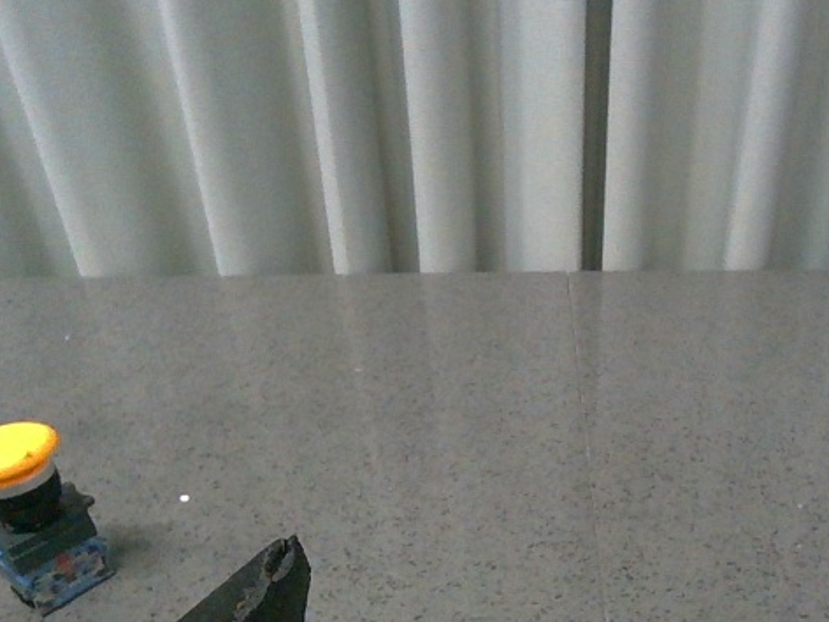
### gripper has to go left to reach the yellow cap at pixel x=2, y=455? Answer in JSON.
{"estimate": true}

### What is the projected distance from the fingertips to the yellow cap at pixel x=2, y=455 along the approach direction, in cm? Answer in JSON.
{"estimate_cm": 15.0}

